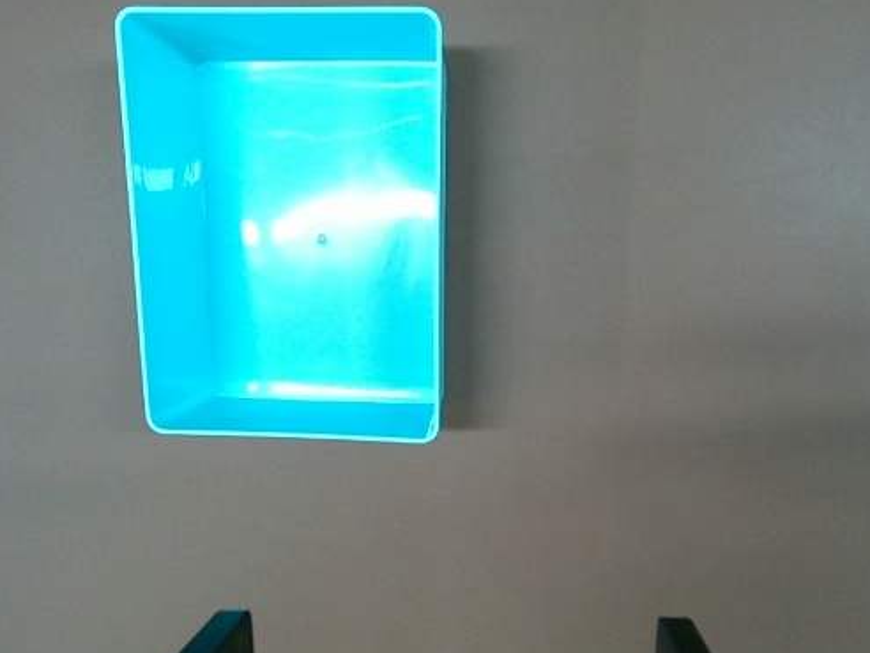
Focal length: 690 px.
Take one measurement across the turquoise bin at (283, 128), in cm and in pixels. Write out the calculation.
Physical size ≈ 32.6 cm
Edge pixels: (279, 7), (279, 436)
Size in the image = 436 - 7 = 429 px
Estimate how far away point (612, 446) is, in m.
0.641
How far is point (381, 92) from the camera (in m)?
0.593
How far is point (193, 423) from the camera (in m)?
0.582
